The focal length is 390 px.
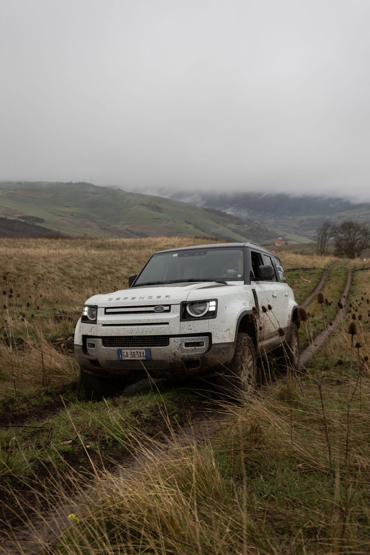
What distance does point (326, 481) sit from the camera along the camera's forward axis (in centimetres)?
249

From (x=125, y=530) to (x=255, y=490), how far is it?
0.87 meters

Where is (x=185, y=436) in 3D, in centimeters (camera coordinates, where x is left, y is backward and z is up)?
(-1, -354, -143)

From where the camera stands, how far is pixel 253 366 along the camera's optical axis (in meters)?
4.89

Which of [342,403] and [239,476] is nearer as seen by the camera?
[239,476]

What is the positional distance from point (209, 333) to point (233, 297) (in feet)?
1.97

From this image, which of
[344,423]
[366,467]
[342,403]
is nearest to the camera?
[366,467]

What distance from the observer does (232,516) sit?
203 cm

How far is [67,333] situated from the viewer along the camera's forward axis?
9.05m

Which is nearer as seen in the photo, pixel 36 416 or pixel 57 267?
pixel 36 416

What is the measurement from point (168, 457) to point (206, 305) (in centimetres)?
187

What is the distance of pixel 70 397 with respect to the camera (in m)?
5.28

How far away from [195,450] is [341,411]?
146 cm

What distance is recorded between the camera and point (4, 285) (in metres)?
14.5

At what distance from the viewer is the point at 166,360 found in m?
4.23

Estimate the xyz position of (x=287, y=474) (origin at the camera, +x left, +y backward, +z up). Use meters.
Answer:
(-0.69, -2.64, -1.33)

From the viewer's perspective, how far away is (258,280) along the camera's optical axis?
571 centimetres

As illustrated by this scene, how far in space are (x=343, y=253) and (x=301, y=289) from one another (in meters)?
39.2

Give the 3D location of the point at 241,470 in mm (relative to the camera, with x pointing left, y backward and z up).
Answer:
(-398, -2768, -1367)

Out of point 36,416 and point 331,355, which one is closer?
point 36,416

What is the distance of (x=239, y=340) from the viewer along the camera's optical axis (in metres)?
4.50

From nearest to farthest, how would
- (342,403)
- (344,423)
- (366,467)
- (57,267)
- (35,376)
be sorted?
1. (366,467)
2. (344,423)
3. (342,403)
4. (35,376)
5. (57,267)

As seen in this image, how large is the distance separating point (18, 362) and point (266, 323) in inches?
147
